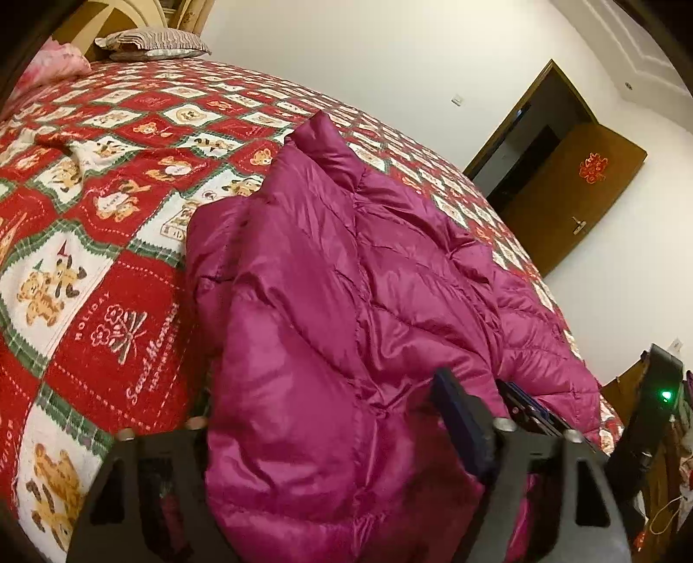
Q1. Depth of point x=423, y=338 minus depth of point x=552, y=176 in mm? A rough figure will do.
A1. -1738 mm

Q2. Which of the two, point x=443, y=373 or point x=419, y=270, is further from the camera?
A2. Point x=419, y=270

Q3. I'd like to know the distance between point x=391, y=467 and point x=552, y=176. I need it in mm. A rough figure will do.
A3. 2976 mm

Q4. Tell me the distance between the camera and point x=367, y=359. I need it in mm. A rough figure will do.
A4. 119 mm

